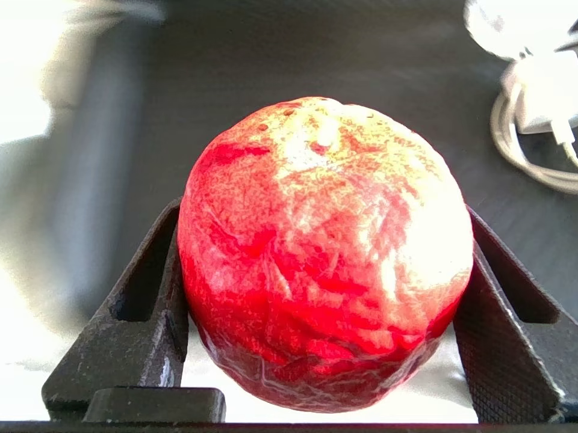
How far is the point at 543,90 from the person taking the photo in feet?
0.894

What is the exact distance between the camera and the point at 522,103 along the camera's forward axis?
0.281 metres

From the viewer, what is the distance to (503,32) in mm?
299

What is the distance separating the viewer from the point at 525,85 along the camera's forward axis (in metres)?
0.280

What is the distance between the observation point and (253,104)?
340 millimetres

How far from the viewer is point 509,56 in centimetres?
31.2

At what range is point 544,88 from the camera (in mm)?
273

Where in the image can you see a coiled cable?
[563,135]

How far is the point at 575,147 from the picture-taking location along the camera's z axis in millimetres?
281
